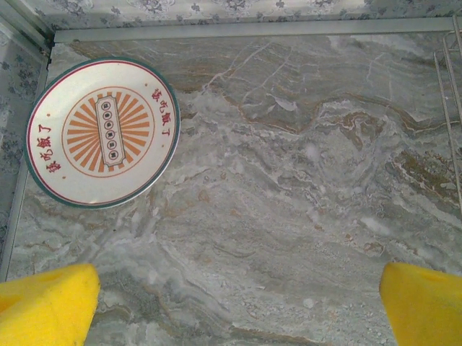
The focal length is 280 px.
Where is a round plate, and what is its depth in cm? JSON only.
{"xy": [103, 130], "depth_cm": 36.4}
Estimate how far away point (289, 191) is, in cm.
33.5
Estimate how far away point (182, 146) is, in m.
0.359
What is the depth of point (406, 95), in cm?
35.1
